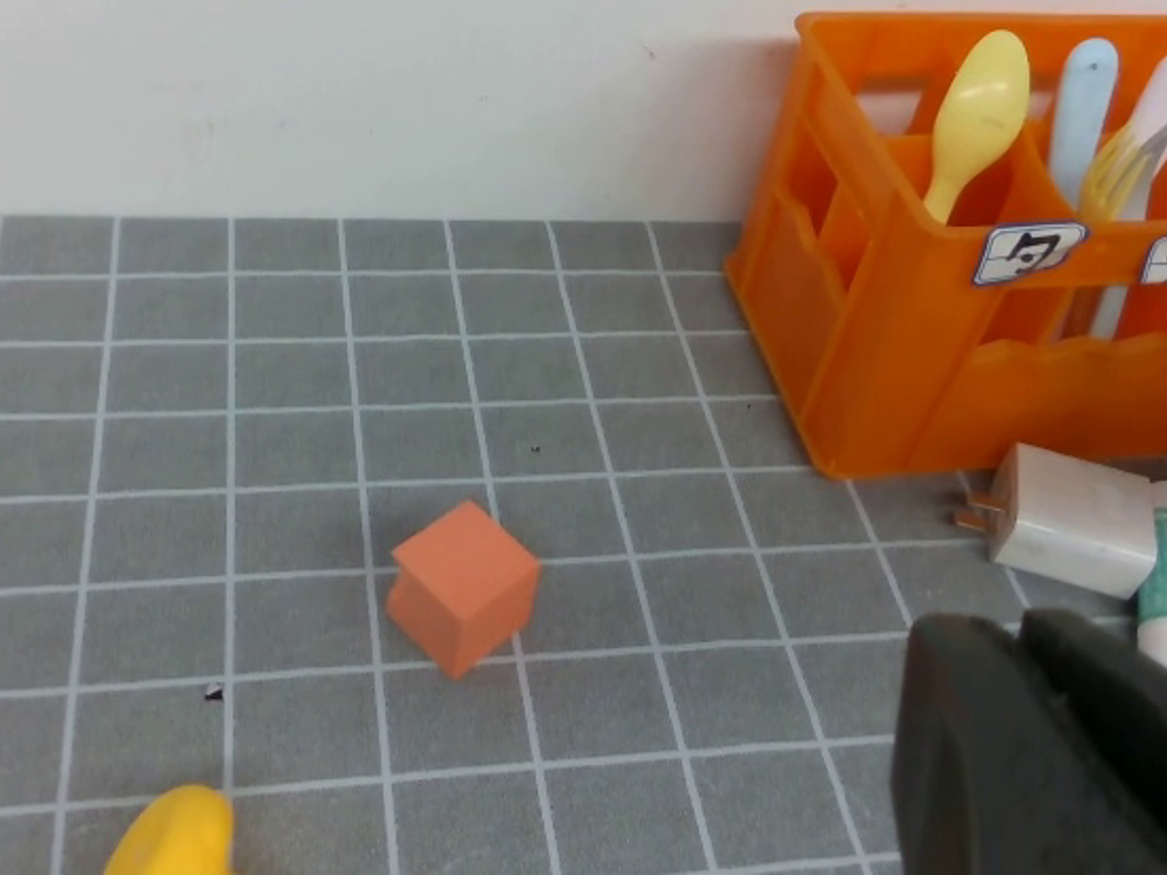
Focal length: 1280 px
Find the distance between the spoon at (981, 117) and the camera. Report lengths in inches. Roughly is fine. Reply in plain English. The camera is separated from the spoon at (981, 117) by 19 in.
